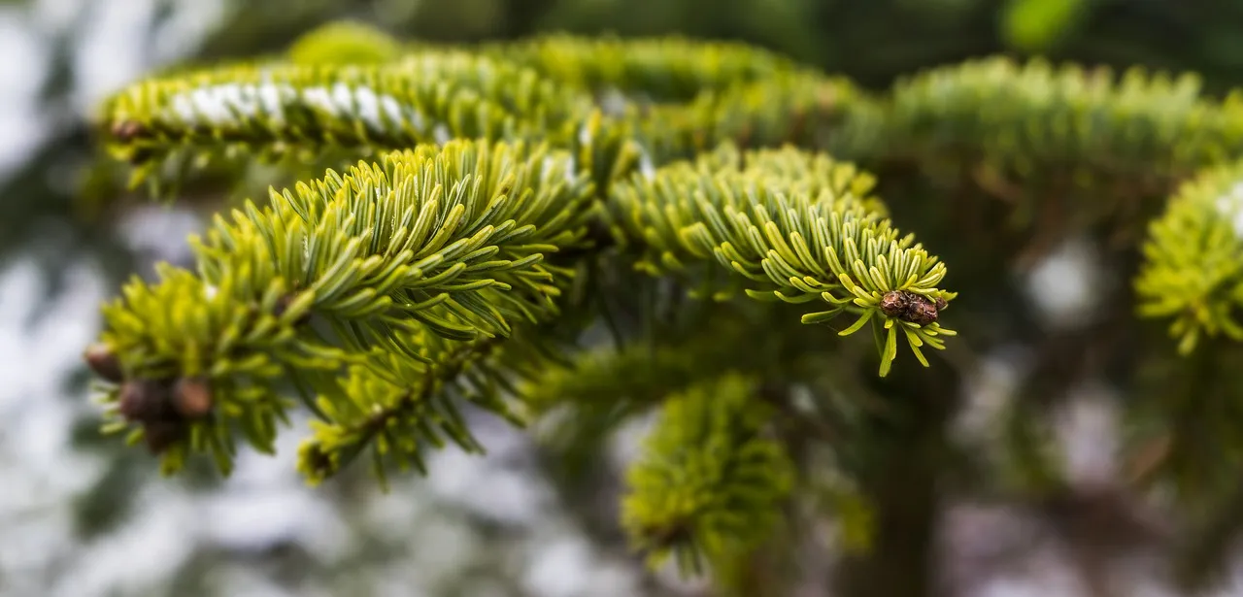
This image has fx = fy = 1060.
From where the camera sits, does point (x=1225, y=250) lie nearer than the sprig at (x=345, y=282)? Return JSON.

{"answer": false}

From where the camera sits, does point (x=837, y=262) lie nearer than point (x=250, y=334)? Return JSON.

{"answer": false}

depth of point (x=733, y=240)
Report lengths in inches. Return JSON.

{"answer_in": 10.4}

How far from the sprig at (x=345, y=282) is point (x=1225, y=250)? Report lengths in inches. Return JSON.

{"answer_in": 9.7}

Can you estimate how far point (x=837, y=262) is from point (x=250, y=334)? Report lengths in inches. Return JSON.

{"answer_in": 4.9}

